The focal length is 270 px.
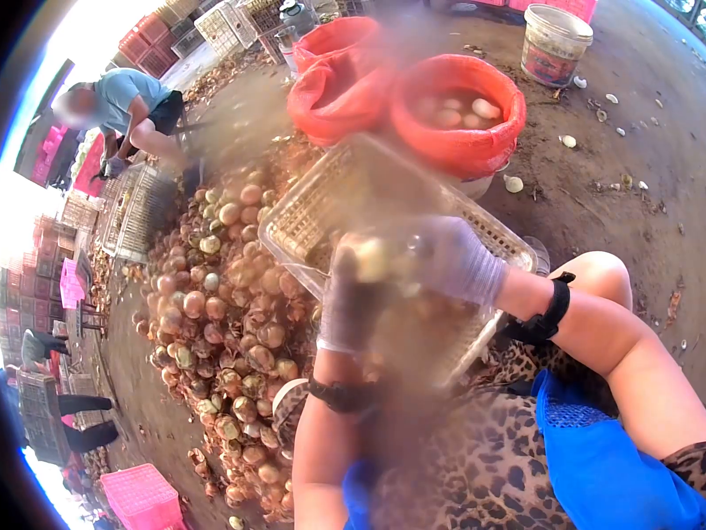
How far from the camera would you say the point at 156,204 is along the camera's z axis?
1.198 meters

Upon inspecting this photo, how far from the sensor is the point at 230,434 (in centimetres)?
76.1

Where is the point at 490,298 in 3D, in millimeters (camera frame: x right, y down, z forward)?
(141, 35, 253)

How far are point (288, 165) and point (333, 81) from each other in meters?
0.378

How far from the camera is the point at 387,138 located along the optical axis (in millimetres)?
585

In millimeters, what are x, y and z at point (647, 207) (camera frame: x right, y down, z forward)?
(1161, -259, 578)

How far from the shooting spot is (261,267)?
0.892 meters

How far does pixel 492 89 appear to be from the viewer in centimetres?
51.6

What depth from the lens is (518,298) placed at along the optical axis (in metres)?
0.243

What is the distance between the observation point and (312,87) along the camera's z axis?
63.1 centimetres

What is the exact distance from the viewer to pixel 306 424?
0.302 metres

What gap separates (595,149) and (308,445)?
4.373 ft

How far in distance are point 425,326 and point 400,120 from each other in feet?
1.593

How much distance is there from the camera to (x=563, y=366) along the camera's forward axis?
279 mm

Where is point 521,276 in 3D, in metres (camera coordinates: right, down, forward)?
(0.177, 0.011, 0.248)

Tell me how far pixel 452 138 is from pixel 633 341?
0.493 meters

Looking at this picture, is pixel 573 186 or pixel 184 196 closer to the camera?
pixel 573 186

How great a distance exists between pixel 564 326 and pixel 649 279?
85.7 cm

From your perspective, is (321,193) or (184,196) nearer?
(321,193)

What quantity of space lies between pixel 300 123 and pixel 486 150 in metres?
0.444
